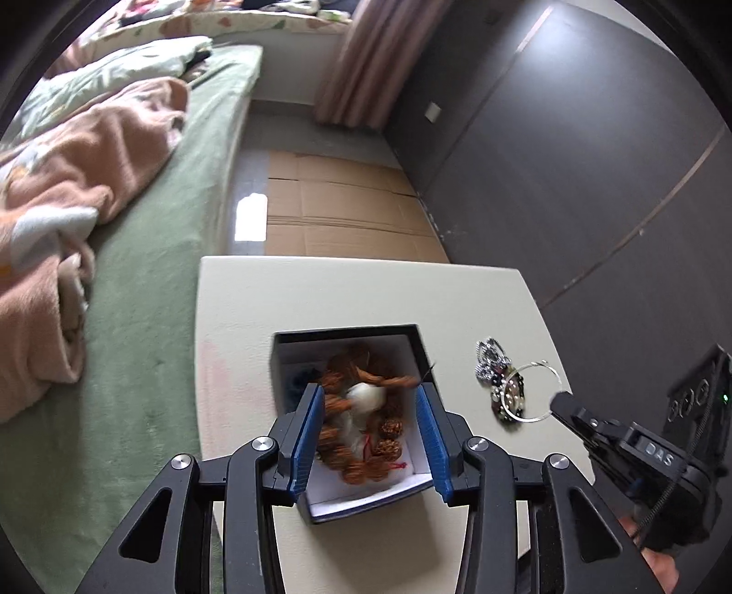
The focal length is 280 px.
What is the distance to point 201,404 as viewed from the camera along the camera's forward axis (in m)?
0.169

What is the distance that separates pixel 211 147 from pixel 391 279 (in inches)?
13.40

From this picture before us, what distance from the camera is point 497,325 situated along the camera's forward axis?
1.055 ft

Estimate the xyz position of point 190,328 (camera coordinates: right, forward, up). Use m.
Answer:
(-0.145, 0.197, -0.009)

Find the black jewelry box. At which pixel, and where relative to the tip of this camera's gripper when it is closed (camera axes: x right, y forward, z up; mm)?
(347, 336), offset (-13, 54, 22)

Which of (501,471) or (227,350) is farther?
(227,350)

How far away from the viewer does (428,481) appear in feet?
0.507

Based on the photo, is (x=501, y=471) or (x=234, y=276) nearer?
(x=501, y=471)

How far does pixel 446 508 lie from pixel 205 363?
229 mm

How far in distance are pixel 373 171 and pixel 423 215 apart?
13.12 inches

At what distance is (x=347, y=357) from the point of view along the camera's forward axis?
0.633 feet

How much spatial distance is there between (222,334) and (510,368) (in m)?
0.296

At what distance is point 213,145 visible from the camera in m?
0.323

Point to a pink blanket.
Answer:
[68,182]

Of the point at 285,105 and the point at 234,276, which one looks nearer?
the point at 234,276

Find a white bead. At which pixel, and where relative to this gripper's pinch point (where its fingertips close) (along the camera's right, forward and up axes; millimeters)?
(366, 402), offset (-1, 44, -20)

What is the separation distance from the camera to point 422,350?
19.5cm

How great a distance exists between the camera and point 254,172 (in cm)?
93.9

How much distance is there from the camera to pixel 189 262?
222mm

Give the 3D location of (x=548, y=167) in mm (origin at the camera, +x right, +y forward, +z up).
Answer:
(517, 603, 431)
